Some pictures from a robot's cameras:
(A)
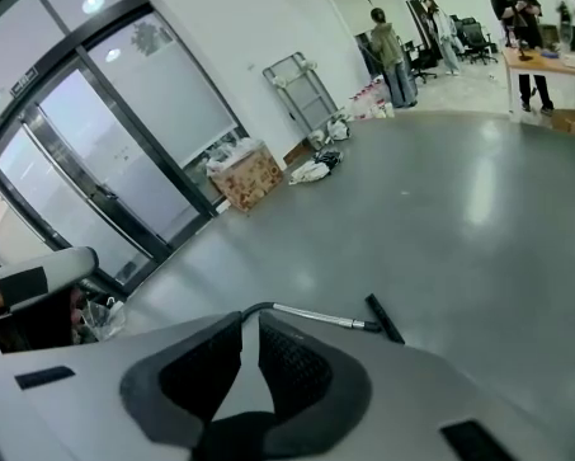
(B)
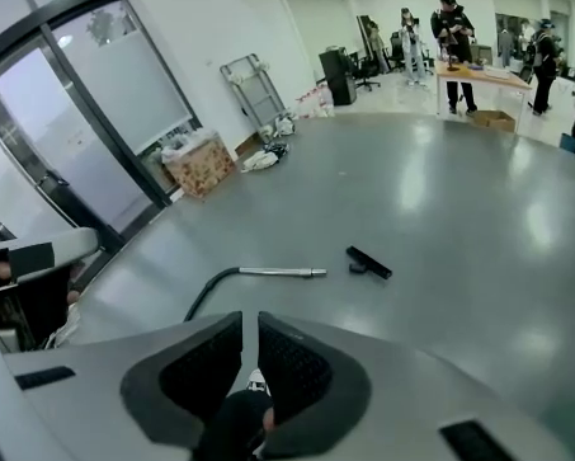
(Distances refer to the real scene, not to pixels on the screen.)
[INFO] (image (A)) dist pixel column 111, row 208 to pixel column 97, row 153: 0.6 meters
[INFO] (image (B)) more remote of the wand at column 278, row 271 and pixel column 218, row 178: pixel column 218, row 178
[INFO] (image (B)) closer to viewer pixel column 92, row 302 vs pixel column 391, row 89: pixel column 92, row 302
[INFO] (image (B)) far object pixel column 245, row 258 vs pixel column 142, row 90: pixel column 142, row 90
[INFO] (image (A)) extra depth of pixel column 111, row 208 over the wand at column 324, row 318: 0.6 meters
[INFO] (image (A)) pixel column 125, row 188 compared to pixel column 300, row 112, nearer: pixel column 125, row 188
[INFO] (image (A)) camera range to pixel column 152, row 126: 1.5 meters
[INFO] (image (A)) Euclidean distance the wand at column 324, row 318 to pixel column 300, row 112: 2.0 meters
